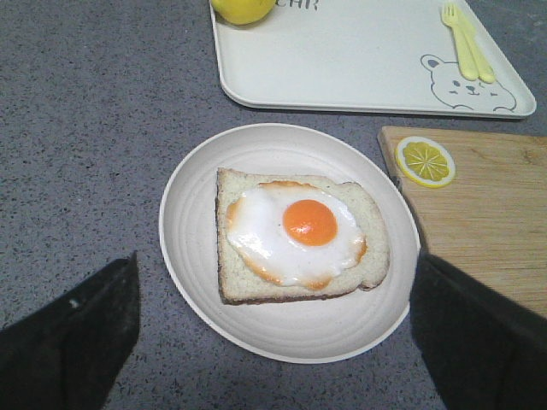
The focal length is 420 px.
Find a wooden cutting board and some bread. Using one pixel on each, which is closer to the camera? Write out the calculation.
Wooden cutting board: pixel (483, 222), depth: about 36.9 cm
Bread: pixel (240, 286), depth: about 28.6 cm
Compare the depths: 28.6 < 36.9
Closer: bread
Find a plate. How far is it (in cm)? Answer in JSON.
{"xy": [335, 329], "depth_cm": 29.4}
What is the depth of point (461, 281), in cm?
8.7
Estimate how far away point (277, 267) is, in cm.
29.2
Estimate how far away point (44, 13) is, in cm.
41.9
